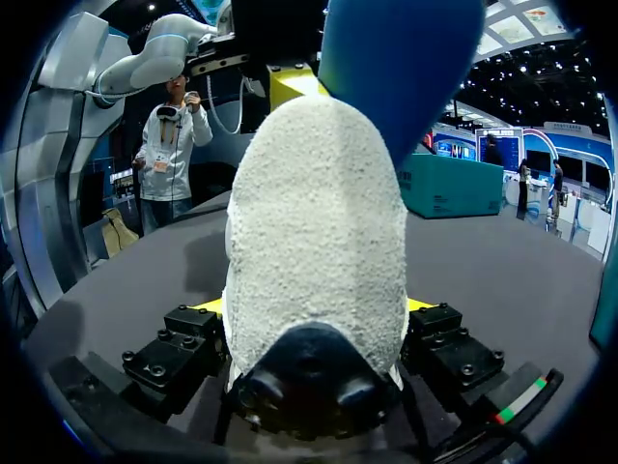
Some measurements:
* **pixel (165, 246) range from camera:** 28.7 centimetres
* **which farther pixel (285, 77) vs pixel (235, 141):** pixel (235, 141)
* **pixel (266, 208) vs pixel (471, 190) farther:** pixel (471, 190)
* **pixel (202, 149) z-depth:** 233.7 centimetres
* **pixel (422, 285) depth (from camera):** 18.1 centimetres
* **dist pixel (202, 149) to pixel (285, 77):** 286.2 centimetres
